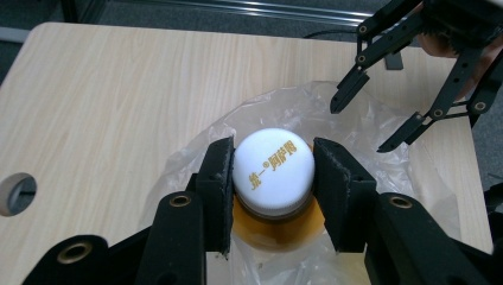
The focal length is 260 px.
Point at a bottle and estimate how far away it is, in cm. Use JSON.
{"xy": [278, 216], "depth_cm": 9.6}
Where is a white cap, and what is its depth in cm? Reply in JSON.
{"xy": [273, 172], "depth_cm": 9.4}
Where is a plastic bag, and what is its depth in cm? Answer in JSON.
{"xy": [358, 122], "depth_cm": 28.4}
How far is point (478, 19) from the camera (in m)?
0.16
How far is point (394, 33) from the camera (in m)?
0.19
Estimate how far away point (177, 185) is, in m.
0.23
